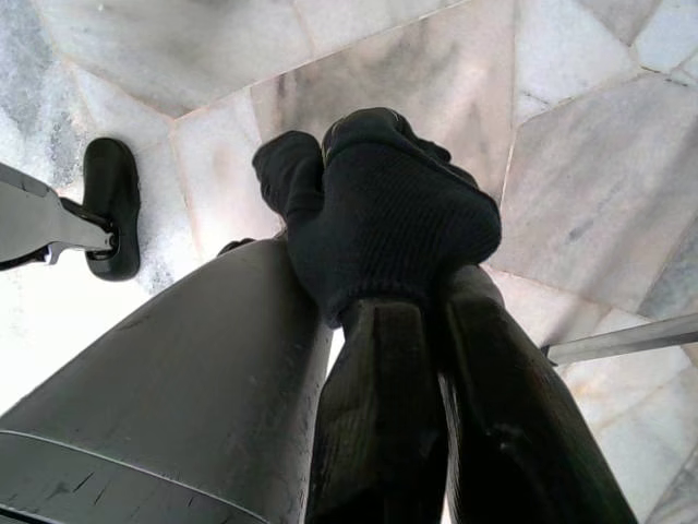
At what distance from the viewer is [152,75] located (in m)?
0.565

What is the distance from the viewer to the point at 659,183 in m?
0.610

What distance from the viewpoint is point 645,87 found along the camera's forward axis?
58.8 cm

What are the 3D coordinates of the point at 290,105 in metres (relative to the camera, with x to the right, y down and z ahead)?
(-0.077, -0.196, 0.577)

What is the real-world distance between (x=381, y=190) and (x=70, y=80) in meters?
0.634

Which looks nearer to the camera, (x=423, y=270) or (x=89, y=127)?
(x=423, y=270)

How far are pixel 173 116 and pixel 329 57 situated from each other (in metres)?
0.216

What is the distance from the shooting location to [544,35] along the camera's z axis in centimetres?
57.1

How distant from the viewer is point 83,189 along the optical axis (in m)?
0.591

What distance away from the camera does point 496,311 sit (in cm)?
6.7

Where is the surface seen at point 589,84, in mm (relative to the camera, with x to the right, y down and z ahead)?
(317, -227, 584)

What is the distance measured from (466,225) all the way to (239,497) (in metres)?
0.065

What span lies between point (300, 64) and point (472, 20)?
0.747 feet

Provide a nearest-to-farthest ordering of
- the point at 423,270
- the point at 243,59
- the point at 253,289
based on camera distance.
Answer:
the point at 423,270 → the point at 253,289 → the point at 243,59

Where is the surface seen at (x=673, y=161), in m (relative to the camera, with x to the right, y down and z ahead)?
(0.443, -0.130, 0.606)

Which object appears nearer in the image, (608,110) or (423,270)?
(423,270)

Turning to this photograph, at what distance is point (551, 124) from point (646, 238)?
0.700 feet

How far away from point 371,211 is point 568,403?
0.047 meters

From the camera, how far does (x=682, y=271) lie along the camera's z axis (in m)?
0.629

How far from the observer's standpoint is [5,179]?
1.176 ft

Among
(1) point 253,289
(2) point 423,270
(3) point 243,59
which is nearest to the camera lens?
(2) point 423,270

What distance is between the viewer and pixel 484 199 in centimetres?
9.6

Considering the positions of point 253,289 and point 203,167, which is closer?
point 253,289
